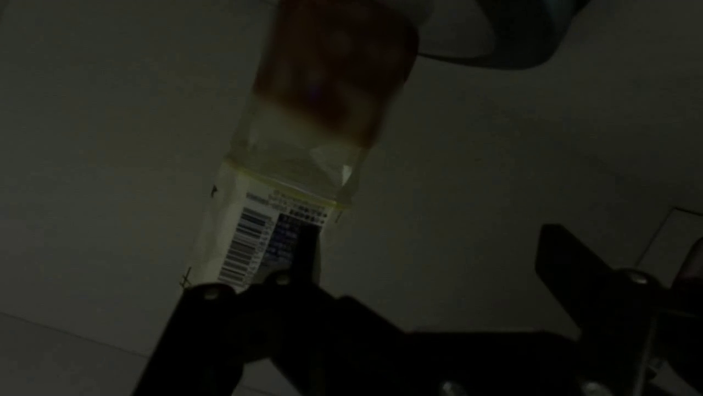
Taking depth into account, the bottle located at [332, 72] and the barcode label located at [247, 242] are 81 millimeters apart.
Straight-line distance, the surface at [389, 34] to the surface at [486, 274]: 306 millimeters.
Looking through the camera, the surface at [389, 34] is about 180 millimeters away.
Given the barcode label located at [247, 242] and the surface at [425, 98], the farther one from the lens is the surface at [425, 98].
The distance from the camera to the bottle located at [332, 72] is 175 millimeters.
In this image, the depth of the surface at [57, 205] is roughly 342 millimeters.
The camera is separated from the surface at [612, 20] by 145 millimeters.
